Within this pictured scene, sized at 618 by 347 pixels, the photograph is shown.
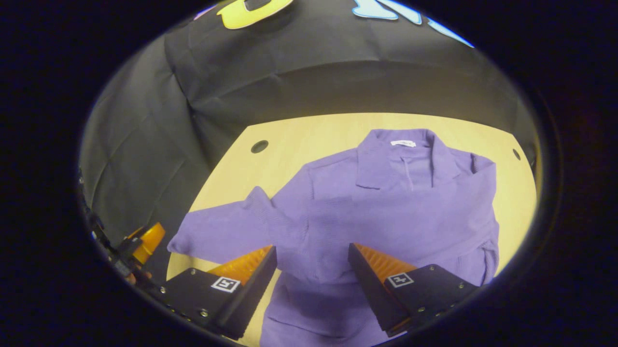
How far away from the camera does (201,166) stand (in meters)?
0.748

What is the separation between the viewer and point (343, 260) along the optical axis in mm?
158

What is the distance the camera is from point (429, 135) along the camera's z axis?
0.236m

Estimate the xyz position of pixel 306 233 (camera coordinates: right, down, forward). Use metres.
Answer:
(-0.005, 0.089, 0.200)

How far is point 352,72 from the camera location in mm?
302

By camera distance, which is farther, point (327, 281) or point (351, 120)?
point (351, 120)

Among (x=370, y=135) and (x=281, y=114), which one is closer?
(x=370, y=135)

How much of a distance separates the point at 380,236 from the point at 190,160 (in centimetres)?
96.9

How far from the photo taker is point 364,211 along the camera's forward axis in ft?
0.671

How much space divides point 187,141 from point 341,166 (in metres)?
0.795

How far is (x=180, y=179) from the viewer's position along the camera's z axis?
0.707m

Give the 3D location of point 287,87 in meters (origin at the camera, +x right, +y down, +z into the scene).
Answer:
(-0.069, -0.313, 0.398)

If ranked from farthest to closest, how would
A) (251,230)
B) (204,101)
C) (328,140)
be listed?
(204,101) > (328,140) > (251,230)

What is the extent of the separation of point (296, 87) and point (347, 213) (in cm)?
41.8

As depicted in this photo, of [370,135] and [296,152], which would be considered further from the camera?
[296,152]

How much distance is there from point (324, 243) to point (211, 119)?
2.324 ft

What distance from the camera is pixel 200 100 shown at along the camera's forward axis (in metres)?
0.460

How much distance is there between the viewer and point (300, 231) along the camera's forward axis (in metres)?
0.209

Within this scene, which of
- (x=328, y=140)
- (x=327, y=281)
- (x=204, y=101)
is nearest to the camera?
(x=327, y=281)

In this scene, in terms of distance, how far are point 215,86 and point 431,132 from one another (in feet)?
2.303

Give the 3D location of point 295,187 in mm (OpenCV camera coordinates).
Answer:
(-26, 21, 279)

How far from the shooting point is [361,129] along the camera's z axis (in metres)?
0.360

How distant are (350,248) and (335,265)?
42 mm
